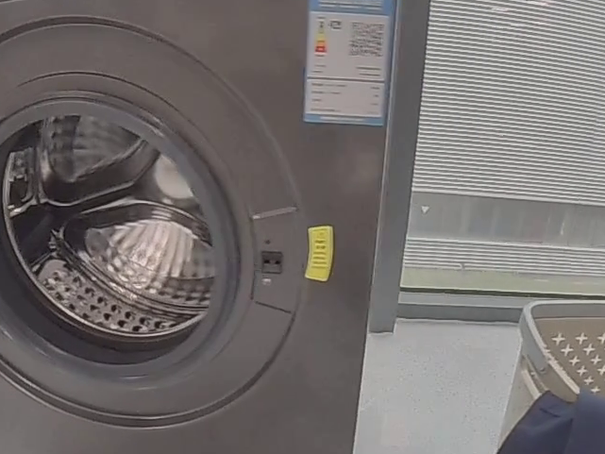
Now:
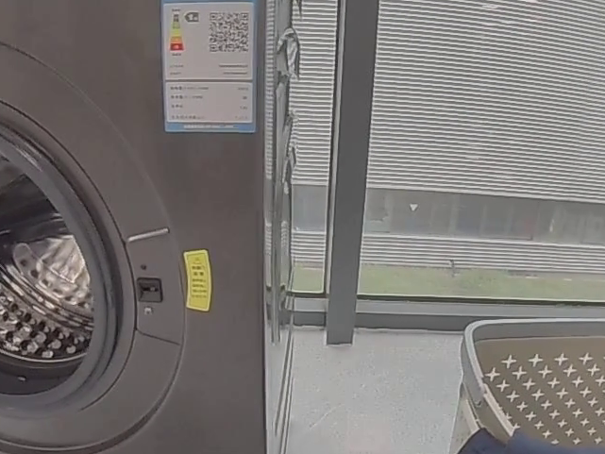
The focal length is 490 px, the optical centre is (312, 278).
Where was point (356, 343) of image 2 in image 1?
[396, 331]
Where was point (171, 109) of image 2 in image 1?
[310, 102]
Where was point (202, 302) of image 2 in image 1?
[321, 273]
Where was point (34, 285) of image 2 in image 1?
[104, 270]
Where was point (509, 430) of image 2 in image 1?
[575, 389]
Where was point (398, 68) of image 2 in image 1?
[441, 72]
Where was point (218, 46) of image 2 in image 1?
[356, 51]
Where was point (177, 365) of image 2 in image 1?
[289, 332]
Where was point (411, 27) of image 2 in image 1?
[454, 34]
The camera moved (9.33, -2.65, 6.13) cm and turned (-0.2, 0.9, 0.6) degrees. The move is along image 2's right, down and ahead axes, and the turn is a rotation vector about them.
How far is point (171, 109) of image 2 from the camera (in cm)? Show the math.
Same point in image 1: (310, 102)
Lens distortion: too large to triangulate
Estimated depth ≈ 33.7 cm
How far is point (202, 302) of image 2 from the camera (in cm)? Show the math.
Same point in image 1: (321, 273)
Lens distortion: small
With the camera's turn undone = (321, 273) rotated by (0.2, -0.9, -0.6) degrees = (313, 271)
Disparity in x = 313 − 202 = 111 px
Pixels from centre = 313 − 312 = 1 px
Depth = (focal length × move right − pixels from centre × move ahead) ÷ disparity = (490 × 9.33 − 1 × 6.13) ÷ 111 = (4571.7 − 6.13) ÷ 111 = 4565.57 ÷ 111 = 41.1 cm
